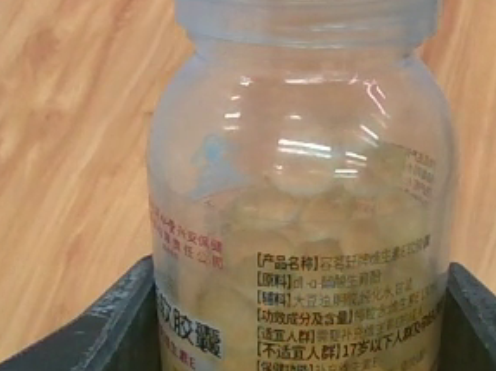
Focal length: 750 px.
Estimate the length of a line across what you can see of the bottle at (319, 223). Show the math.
Actual size ≈ 4.5 cm
Edges: (152, 223), (450, 223)
Size in pixels = 450 - 152 = 298 px
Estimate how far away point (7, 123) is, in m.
0.555
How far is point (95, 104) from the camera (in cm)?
55.1
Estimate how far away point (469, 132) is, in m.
0.482
